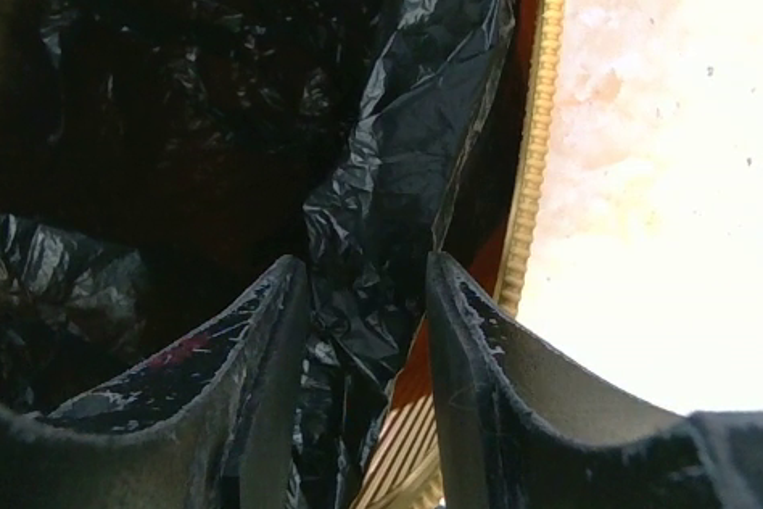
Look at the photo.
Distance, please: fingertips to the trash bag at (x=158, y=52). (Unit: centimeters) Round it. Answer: 20
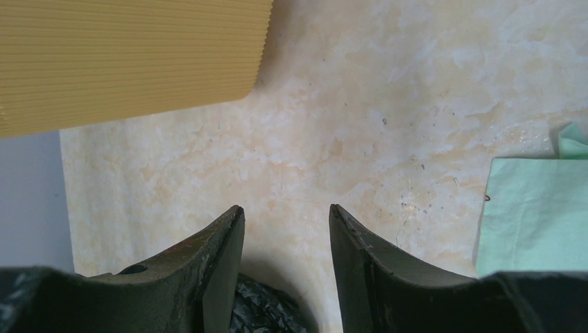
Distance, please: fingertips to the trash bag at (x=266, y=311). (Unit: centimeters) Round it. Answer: 24
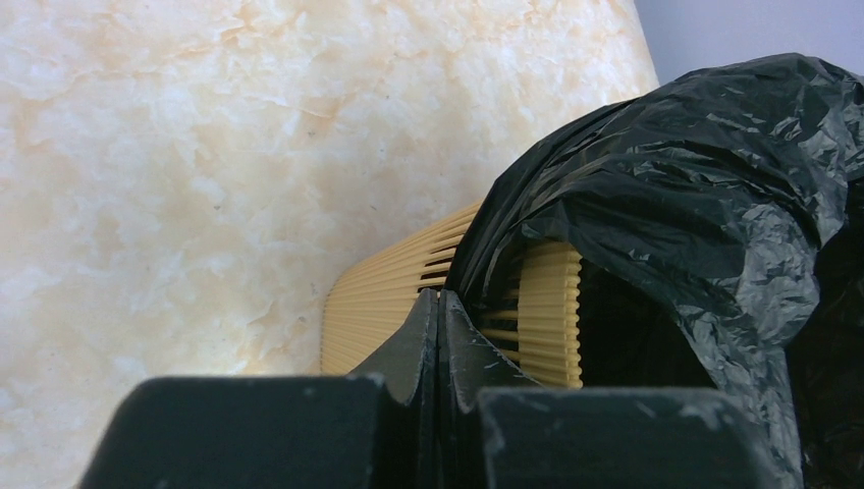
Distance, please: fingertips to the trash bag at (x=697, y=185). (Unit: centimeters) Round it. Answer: 8
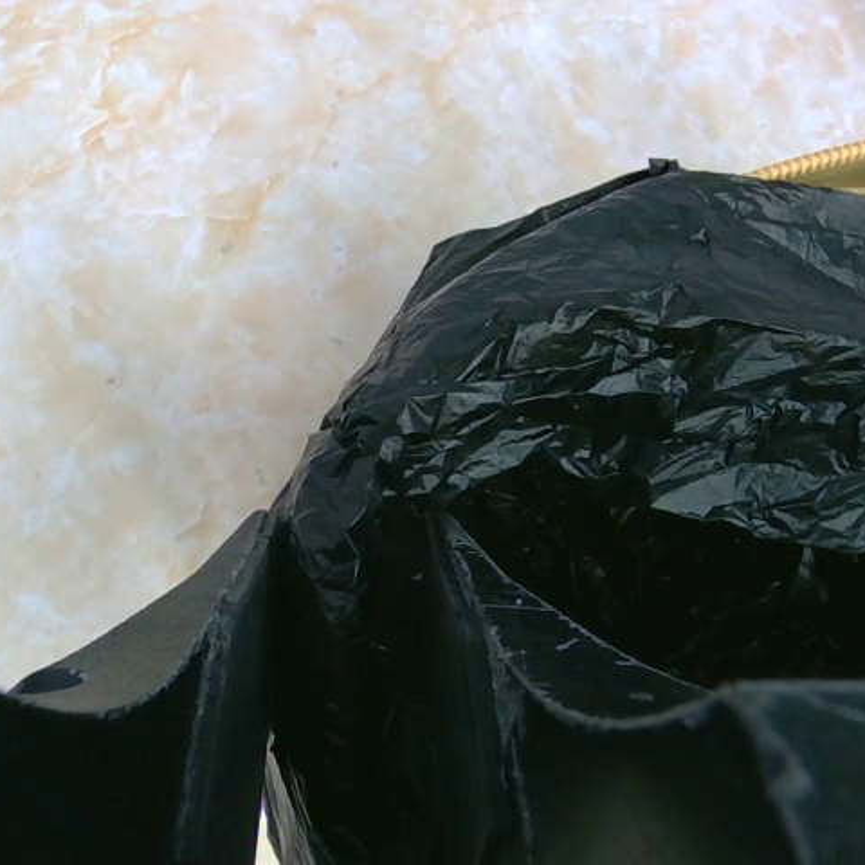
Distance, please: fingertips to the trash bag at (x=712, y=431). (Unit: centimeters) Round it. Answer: 7
